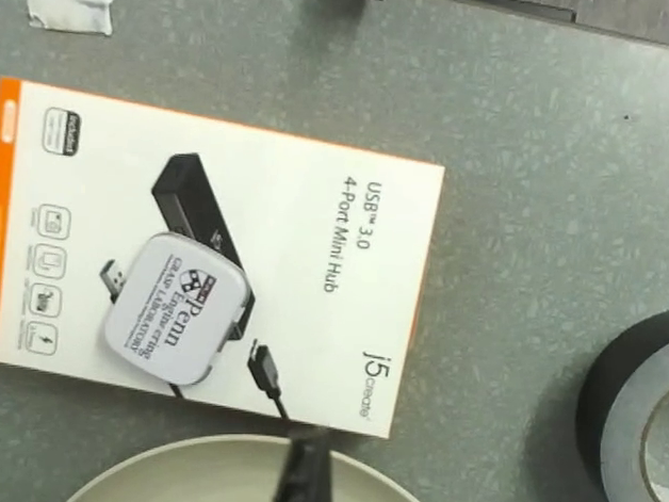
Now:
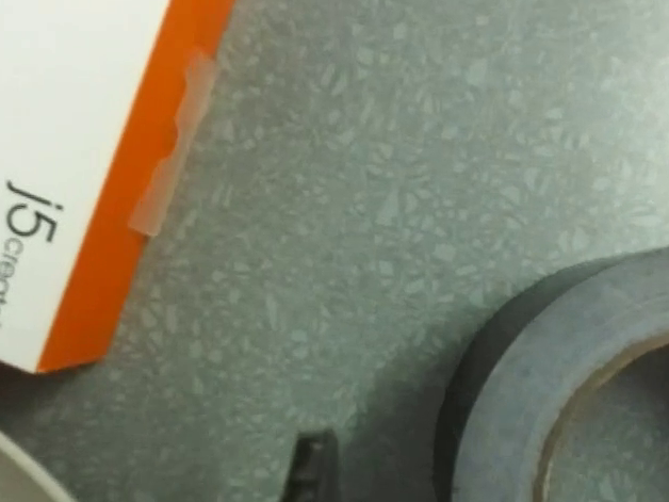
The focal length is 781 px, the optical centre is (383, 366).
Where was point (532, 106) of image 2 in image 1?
[605, 239]
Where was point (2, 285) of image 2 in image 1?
[367, 400]
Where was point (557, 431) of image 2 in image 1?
[647, 428]
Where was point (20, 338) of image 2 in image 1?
[379, 423]
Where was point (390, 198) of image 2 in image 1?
[533, 302]
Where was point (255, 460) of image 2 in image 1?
[479, 452]
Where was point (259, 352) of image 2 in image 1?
[473, 395]
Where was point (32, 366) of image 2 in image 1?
[386, 435]
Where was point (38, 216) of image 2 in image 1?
[380, 365]
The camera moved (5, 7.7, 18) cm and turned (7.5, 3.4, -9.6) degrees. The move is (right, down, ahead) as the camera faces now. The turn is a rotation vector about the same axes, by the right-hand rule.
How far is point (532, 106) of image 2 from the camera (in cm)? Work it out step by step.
In image 1: (605, 239)
Lens distortion: small
Corrected for the turn = (605, 239) rotated by (-7.5, -3.4, 9.6) degrees = (563, 377)
Disparity in y = 377 - 106 = 271 px
Pixels from centre = 377 - 366 = 11 px
Depth = (focal length · move down - pixels from centre · move ahead) / disparity = (781 · 7.7 - 11 · 18) / 271 = (6013.7 - 198) / 271 = 5815.7 / 271 = 21.5 cm
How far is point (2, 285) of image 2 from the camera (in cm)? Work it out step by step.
In image 1: (367, 400)
Lens distortion: small
Corrected for the turn = (367, 400) rotated by (-7.5, -3.4, 9.6) degrees = (306, 496)
Disparity in x = 306 - 2 = 304 px
Pixels from centre = 306 - 383 = -77 px
Depth = (focal length · move right - pixels from centre · move ahead) / disparity = (781 · 5 - (-77) · 18) / 304 = (3905 - (-1386)) / 304 = 5291 / 304 = 17.4 cm
